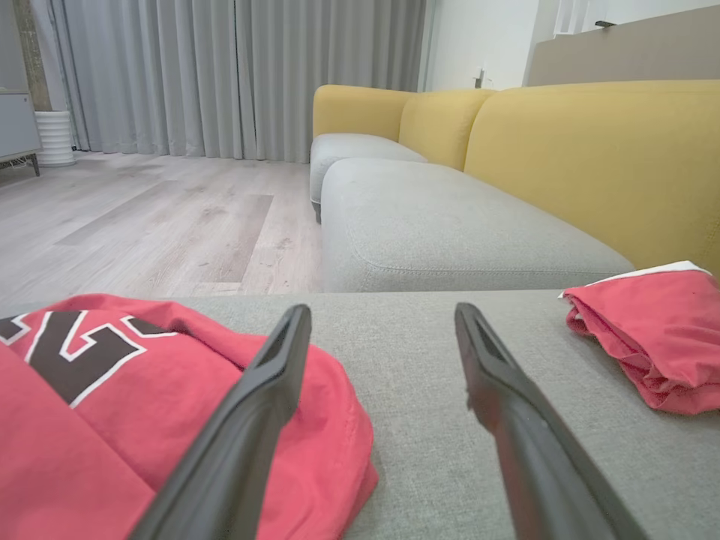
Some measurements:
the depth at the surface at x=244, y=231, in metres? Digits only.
1.652
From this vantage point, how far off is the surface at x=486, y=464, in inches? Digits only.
7.5
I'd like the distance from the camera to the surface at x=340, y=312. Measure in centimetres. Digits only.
35.0
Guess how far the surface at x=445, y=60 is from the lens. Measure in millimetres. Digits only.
2652
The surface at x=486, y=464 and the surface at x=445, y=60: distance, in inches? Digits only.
117.9
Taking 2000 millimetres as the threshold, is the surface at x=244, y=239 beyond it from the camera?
No.
